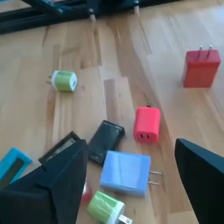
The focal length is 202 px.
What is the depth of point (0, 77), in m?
0.414
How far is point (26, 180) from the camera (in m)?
0.063
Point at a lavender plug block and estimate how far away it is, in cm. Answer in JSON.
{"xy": [126, 170], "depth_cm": 24.5}
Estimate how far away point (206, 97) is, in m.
0.319
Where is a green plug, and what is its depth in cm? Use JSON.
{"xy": [64, 80], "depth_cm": 34.9}
